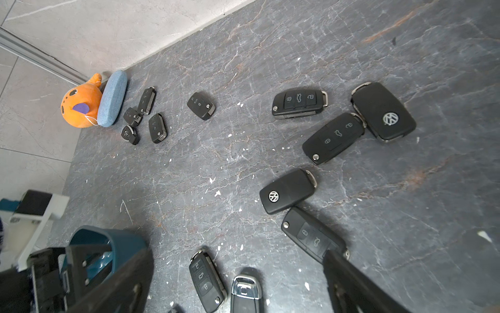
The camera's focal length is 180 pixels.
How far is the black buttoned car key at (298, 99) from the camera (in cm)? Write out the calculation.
True span ≈ 3.3 cm
Opposite edges: (297, 90), (301, 116)
Span in the image = sqrt((301 - 297)^2 + (116 - 90)^2) = 26 px
Depth = focal length * true span / span in the image = 180 * 3.3 / 26 = 22.8 cm
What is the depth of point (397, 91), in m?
0.193
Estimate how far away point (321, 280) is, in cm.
18.6
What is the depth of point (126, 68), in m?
0.548
